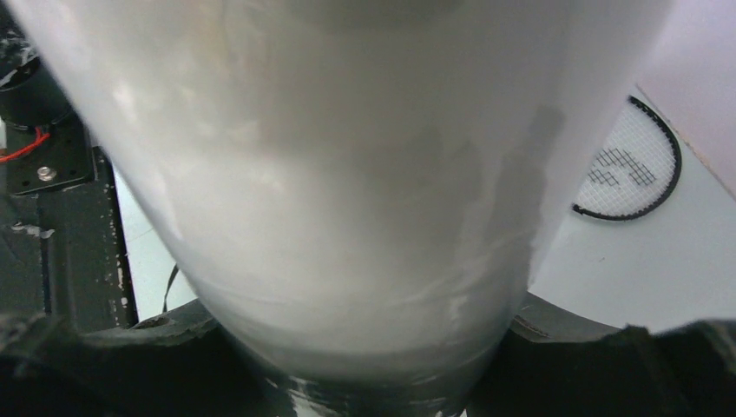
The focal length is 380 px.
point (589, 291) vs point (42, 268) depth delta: 6.6 cm.
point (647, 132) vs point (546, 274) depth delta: 11.0 cm.
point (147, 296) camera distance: 33.6 cm.
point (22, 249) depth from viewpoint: 33.5 cm.
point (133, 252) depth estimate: 35.1 cm.
